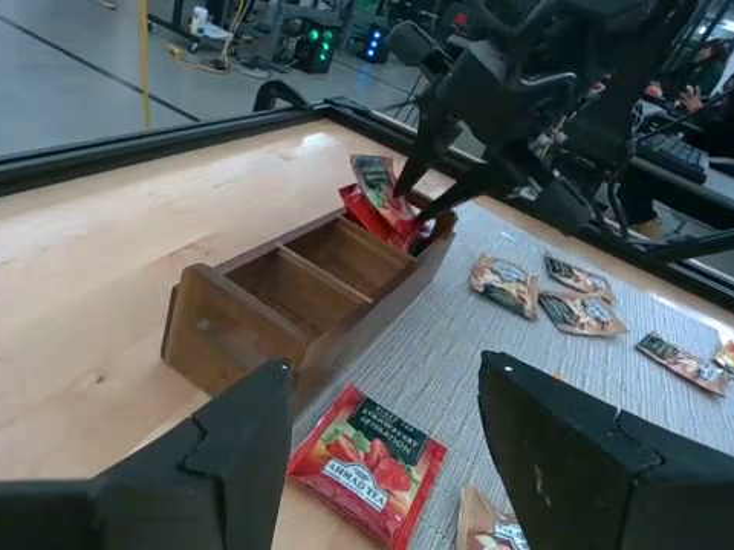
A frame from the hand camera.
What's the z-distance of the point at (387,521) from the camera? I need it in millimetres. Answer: 223
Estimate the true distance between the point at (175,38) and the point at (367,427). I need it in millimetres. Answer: 4541
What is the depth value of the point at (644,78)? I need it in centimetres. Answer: 56.9
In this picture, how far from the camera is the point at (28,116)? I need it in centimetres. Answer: 214.8
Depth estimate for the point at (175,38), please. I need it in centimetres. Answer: 400.0
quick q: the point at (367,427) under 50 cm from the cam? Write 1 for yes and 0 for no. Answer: 1
